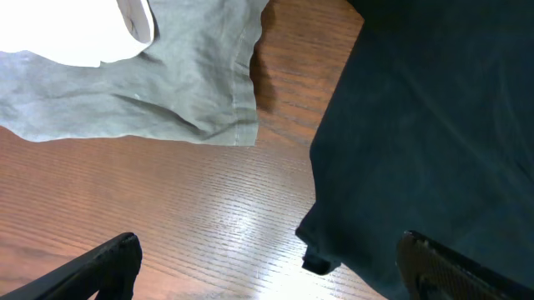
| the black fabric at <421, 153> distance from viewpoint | 270 millimeters |
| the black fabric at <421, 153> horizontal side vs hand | Right |
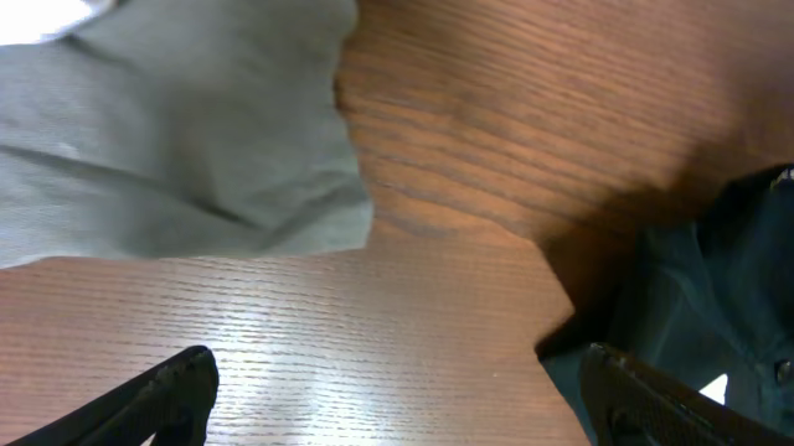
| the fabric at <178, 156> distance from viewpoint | 127 millimeters |
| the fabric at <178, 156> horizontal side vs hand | Left |
